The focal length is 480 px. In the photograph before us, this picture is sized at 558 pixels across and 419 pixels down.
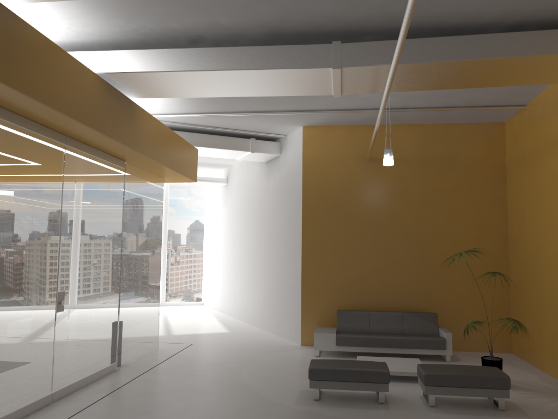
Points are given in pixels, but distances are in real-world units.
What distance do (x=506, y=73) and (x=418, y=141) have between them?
3902 mm

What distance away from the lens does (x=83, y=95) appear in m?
5.59

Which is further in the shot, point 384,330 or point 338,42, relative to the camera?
point 384,330

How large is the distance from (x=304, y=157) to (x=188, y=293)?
8811mm

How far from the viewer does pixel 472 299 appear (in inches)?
370

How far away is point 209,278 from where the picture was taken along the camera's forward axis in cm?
1651

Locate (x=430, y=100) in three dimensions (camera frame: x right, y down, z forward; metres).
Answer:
(2.61, -1.88, 8.33)

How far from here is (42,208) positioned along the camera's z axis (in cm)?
565

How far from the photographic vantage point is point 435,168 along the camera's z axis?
382 inches

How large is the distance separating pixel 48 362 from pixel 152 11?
427cm

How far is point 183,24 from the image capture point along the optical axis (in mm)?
5703

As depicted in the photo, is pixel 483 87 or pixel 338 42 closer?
pixel 338 42

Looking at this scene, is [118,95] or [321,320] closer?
[118,95]

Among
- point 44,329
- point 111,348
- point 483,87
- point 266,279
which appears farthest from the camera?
point 266,279

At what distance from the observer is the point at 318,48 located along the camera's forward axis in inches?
225

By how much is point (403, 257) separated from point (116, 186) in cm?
560

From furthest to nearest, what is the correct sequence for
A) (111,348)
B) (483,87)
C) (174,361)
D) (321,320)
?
(321,320)
(174,361)
(111,348)
(483,87)

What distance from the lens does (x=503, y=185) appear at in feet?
31.2

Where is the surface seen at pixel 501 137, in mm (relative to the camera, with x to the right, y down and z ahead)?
(4425, -1424, 9606)

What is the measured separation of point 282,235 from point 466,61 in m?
6.15

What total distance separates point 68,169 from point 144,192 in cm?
238

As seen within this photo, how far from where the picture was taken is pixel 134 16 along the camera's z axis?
5509 millimetres

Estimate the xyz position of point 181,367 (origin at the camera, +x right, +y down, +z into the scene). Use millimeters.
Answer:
(-1566, 2526, 7738)
